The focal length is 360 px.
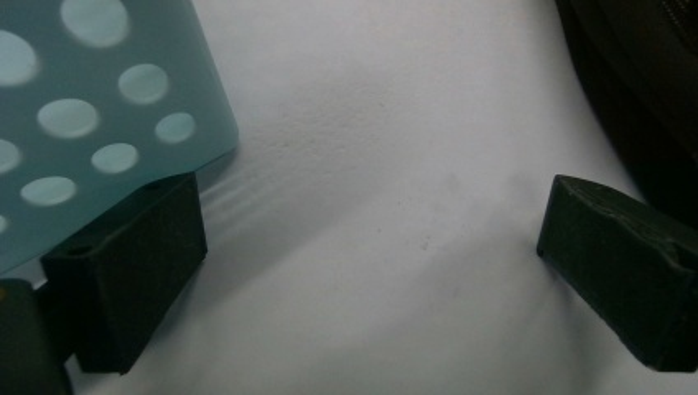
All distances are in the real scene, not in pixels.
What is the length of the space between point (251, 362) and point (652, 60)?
145 mm

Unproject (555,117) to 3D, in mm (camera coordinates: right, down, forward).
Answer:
(69, -26, 117)

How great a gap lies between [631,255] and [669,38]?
0.090 m

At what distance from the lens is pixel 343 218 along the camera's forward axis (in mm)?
100

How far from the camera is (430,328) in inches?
3.48

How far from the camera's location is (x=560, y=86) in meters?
0.123

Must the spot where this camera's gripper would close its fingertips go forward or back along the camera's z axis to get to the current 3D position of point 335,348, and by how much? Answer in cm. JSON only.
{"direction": "back", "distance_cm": 2.6}

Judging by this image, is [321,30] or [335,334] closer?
[335,334]

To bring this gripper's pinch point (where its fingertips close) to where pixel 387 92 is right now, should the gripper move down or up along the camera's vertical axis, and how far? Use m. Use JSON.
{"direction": "up", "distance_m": 0.042}

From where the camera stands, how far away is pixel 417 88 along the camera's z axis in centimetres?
12.1

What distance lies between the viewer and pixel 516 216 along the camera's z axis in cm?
10.1

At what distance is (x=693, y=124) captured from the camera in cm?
10.1

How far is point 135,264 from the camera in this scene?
0.064m

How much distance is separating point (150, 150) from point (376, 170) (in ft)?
0.198

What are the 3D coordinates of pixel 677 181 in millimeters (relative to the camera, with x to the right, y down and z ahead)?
(90, -4, 96)

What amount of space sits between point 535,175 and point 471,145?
21mm

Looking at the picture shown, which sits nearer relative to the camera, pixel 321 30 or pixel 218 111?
pixel 218 111

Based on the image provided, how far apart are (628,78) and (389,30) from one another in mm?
80

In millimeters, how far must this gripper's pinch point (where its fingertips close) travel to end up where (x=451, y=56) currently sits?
65

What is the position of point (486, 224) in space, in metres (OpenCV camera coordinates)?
(0.039, 0.008, 0.099)

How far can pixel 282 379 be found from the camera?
8.5 centimetres

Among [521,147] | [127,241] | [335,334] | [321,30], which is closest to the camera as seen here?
[127,241]

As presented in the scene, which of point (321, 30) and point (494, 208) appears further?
point (321, 30)

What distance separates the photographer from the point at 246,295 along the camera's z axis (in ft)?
0.300

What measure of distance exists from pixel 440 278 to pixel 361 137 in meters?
0.048

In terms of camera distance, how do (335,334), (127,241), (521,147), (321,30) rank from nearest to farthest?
(127,241) → (335,334) → (521,147) → (321,30)

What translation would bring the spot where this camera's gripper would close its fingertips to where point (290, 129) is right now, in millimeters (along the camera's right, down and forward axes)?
(-29, -28, 0)
